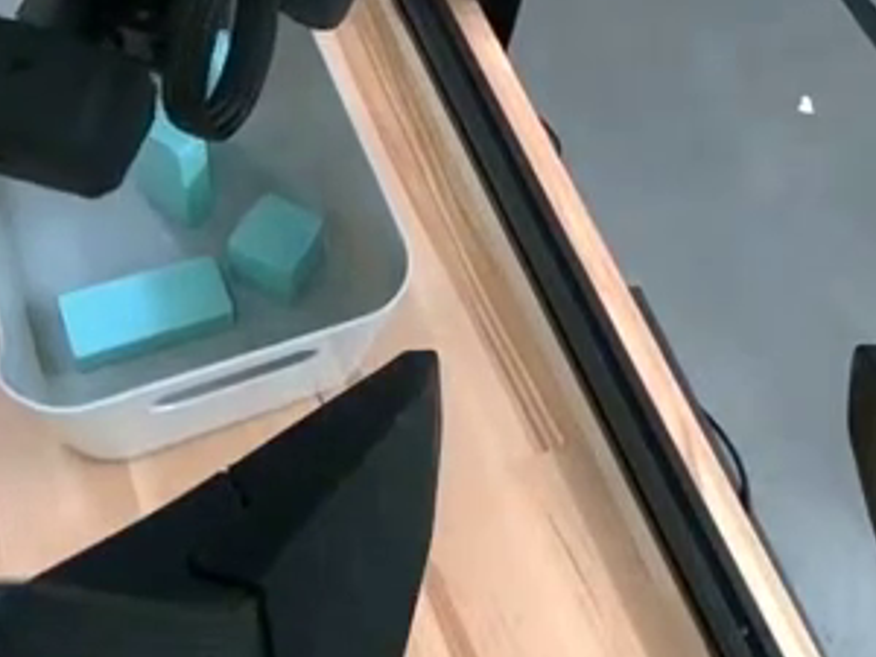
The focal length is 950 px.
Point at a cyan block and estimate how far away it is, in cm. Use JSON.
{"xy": [150, 310], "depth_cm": 37.6}
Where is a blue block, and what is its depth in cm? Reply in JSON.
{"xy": [176, 167], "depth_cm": 37.5}
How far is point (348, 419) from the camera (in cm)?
8.5
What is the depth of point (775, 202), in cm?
167.1
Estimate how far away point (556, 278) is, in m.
0.440
